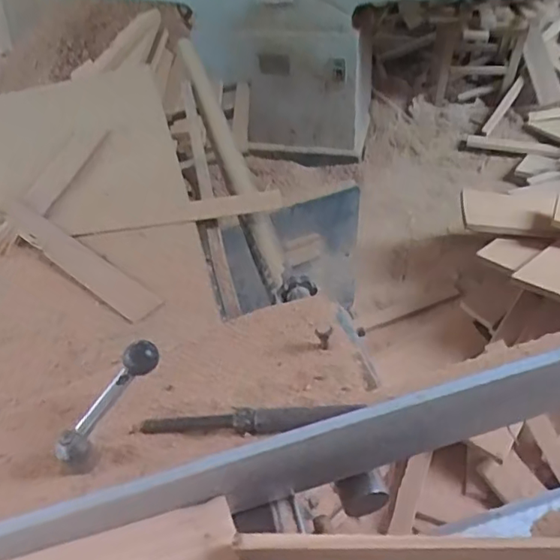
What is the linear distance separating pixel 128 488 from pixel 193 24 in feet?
6.659

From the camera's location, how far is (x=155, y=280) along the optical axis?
0.776 metres

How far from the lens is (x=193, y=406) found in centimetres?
55.6

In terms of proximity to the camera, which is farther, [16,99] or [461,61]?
[461,61]

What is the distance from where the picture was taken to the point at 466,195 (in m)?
1.578

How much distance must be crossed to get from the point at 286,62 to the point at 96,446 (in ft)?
5.891

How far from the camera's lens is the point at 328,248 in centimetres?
121.4

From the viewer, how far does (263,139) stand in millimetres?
2249

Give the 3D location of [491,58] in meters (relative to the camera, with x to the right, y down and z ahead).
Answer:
(0.830, -0.871, 2.210)

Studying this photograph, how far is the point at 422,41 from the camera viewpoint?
2.306 meters

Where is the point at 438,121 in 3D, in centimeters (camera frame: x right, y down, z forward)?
(67.3, -67.3, 238.6)

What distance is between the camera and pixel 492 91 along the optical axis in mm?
2264

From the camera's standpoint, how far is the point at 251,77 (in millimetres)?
2106

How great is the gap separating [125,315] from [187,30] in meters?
1.786

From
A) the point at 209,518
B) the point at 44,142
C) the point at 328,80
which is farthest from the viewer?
the point at 328,80

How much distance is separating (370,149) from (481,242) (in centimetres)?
75.4

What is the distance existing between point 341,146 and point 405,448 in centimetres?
199.1

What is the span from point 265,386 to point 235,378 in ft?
0.112

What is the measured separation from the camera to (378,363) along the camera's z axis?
170.8 cm

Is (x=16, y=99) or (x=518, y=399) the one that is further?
(x=16, y=99)

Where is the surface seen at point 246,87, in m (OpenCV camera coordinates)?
(-0.119, -0.686, 2.005)

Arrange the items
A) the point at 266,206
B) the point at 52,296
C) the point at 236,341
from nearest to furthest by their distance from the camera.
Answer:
1. the point at 236,341
2. the point at 52,296
3. the point at 266,206

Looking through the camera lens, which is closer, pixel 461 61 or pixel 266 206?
pixel 266 206
